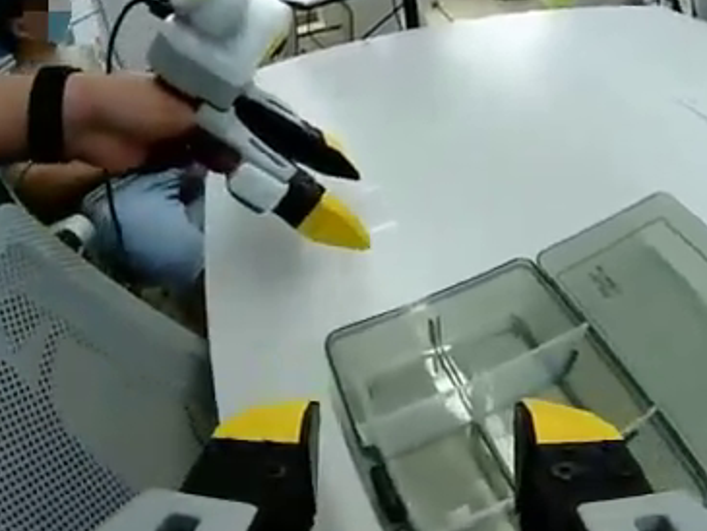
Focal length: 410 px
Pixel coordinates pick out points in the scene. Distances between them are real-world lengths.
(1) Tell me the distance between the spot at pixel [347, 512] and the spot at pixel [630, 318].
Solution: about 6.9 inches
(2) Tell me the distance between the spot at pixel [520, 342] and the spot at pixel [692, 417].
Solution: about 4.4 inches
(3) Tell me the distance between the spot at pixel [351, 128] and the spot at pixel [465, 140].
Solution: about 5.1 inches
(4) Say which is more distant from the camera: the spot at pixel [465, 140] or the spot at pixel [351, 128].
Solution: the spot at pixel [351, 128]
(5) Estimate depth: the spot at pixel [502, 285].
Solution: about 8.2 inches
